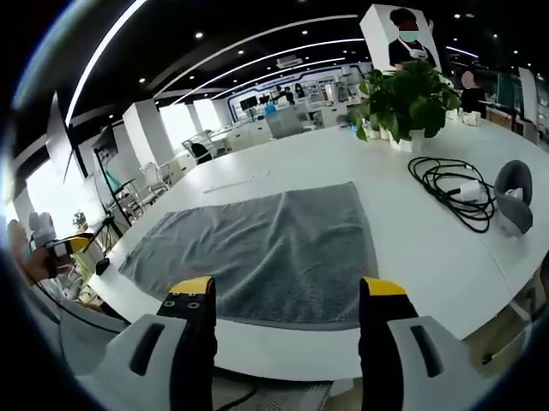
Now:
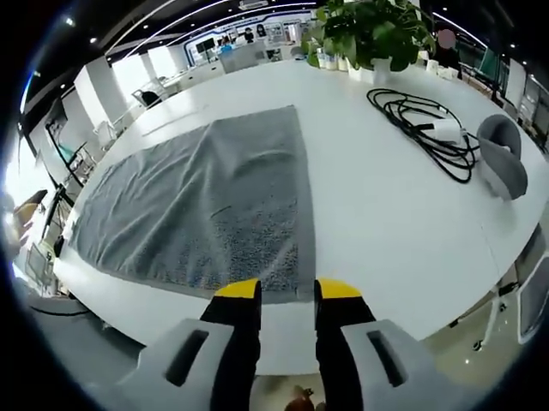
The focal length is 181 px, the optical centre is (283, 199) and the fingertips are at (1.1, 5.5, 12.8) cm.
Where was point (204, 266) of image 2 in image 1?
[299, 307]
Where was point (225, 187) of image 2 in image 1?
[311, 252]
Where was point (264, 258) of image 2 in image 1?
[347, 299]
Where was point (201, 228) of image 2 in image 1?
[294, 280]
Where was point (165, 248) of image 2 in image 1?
[260, 294]
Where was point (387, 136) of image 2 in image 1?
[425, 205]
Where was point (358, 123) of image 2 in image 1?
[404, 197]
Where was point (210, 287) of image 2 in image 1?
[307, 321]
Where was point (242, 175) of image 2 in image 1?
[323, 243]
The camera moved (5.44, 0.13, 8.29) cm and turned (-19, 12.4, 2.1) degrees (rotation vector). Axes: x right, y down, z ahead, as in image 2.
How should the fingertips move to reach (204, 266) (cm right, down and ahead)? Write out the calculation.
In image 1: (299, 307)
Lens distortion: too large to triangulate
Depth by eye ≈ 15.5 cm
Right of the camera ≈ -7.6 cm
Down from the camera ≈ 6.5 cm
Offset = (right, down, depth) - fingertips = (-7.6, 6.5, 15.5) - (1.1, 5.5, 12.8) = (-8.7, 1.0, 2.7) cm
Between the fingers? no
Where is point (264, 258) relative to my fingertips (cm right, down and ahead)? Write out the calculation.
In image 1: (347, 299)
Lens distortion: too large to triangulate
Depth by eye ≈ 15.4 cm
Right of the camera ≈ -1.7 cm
Down from the camera ≈ 5.2 cm
Offset = (right, down, depth) - fingertips = (-1.7, 5.2, 15.4) - (1.1, 5.5, 12.8) = (-2.8, -0.3, 2.6) cm
Between the fingers? no
